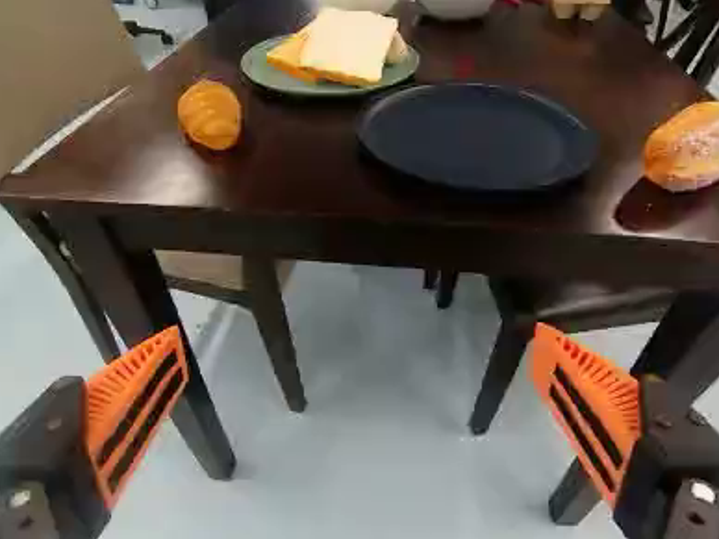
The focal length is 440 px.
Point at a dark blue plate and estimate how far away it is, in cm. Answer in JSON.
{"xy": [482, 143], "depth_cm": 48.4}
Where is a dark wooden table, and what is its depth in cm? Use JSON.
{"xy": [304, 158], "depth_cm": 46.3}
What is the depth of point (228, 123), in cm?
47.1
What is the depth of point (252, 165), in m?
0.45
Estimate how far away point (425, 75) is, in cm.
64.3
